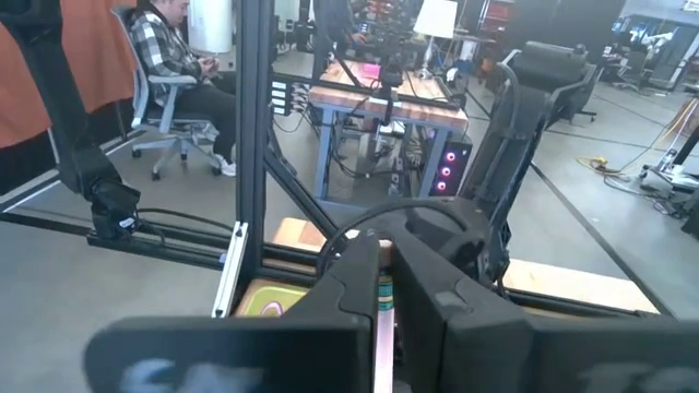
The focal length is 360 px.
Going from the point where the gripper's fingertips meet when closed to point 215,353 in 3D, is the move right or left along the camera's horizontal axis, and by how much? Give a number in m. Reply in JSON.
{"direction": "left", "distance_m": 0.023}

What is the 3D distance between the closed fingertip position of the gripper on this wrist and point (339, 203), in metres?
2.120

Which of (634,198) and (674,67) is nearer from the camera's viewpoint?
(634,198)

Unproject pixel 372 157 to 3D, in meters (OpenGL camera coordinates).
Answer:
(0.177, 0.267, -2.627)

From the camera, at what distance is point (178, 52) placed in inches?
80.29

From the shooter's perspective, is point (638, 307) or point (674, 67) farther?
point (674, 67)

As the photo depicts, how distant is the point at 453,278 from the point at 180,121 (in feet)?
8.054

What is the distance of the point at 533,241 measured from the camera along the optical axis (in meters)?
2.443

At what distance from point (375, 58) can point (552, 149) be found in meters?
3.042

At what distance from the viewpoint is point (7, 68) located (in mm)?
1778

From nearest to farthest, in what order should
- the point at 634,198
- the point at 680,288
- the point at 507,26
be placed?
the point at 680,288 < the point at 634,198 < the point at 507,26

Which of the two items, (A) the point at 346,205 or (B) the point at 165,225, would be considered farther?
(A) the point at 346,205

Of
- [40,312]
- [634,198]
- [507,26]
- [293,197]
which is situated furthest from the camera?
[507,26]

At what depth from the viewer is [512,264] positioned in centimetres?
70.3

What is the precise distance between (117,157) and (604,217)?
3.847 m

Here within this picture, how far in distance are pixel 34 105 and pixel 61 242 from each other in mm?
851

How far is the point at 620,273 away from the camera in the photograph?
2.260 metres

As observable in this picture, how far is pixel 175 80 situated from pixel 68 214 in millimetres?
938

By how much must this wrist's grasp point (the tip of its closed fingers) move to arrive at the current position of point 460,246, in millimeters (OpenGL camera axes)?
(69, -19, -142)

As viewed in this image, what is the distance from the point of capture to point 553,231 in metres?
2.583

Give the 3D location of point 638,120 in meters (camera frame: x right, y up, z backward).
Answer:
(3.804, 0.957, -4.560)

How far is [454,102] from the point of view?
1873mm

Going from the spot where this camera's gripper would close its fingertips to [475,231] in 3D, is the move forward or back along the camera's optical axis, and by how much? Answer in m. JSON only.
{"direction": "forward", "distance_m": 0.147}

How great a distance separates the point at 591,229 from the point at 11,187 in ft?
12.694

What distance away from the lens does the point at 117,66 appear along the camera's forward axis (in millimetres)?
2336

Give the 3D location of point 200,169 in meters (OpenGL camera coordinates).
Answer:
(-1.081, 0.172, -2.542)

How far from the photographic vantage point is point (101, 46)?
2176 mm
